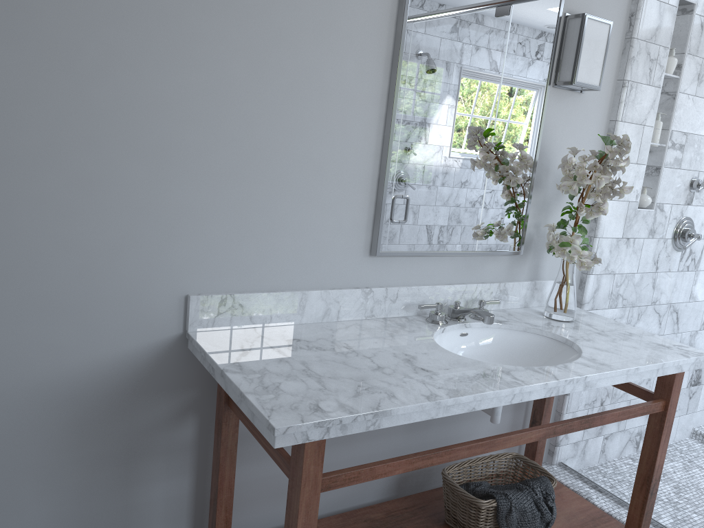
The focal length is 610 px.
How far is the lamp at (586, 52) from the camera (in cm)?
229.5
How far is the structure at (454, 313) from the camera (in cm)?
219.7
